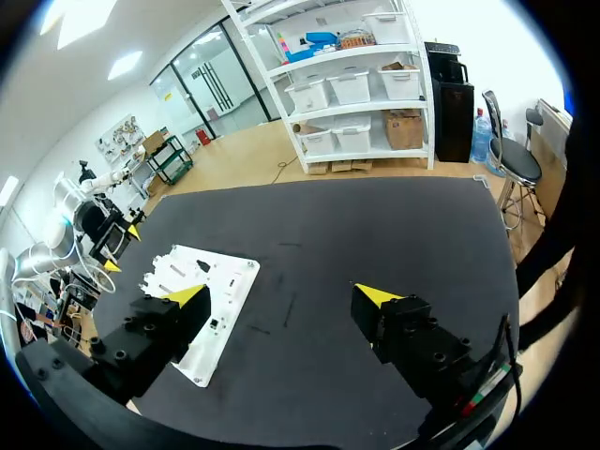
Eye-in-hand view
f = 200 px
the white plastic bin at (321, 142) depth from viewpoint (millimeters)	1490
